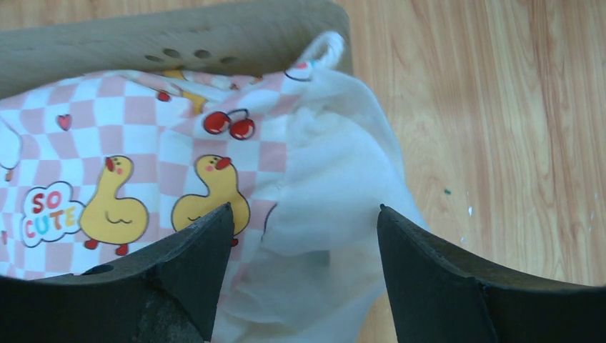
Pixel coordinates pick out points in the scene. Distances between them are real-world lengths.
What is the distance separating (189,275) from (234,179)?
64 mm

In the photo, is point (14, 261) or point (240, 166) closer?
point (240, 166)

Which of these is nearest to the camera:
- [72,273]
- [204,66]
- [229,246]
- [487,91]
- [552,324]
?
[552,324]

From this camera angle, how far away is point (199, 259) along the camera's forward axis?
0.328 ft

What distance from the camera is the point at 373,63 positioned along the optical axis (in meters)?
0.29

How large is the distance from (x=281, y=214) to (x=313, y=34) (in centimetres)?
9.6

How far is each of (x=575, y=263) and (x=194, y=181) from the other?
1.004 feet

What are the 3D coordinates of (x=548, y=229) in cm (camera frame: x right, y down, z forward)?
(20.4, 4.7, 25.9)

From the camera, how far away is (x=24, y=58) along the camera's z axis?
189 millimetres

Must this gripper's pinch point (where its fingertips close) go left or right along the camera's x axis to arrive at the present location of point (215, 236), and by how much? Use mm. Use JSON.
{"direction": "left", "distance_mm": 34}

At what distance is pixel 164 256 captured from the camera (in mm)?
83

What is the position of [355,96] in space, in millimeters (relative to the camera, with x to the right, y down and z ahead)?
(22, -37, 146)

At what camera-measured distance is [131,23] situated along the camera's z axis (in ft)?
0.54

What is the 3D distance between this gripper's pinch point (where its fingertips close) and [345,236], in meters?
0.02

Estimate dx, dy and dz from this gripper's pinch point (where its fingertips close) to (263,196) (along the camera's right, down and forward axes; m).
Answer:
(-0.020, -0.007, 0.001)

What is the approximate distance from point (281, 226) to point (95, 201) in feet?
0.35

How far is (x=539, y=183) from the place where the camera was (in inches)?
10.28

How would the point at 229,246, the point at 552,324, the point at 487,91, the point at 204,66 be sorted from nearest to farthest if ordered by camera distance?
the point at 552,324 < the point at 229,246 < the point at 204,66 < the point at 487,91

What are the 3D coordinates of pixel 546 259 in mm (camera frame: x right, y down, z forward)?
(202, 72, 259)

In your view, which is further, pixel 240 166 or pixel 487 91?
pixel 487 91

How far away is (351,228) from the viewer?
15.0cm

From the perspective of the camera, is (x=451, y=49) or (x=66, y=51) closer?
(x=66, y=51)

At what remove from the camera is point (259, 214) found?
0.488 ft

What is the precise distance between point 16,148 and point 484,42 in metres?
0.35

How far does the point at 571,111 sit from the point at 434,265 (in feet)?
0.88

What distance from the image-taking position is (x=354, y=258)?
15.3 centimetres

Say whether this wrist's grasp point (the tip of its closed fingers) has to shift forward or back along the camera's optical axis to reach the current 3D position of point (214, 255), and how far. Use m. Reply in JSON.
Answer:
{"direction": "back", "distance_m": 0.033}
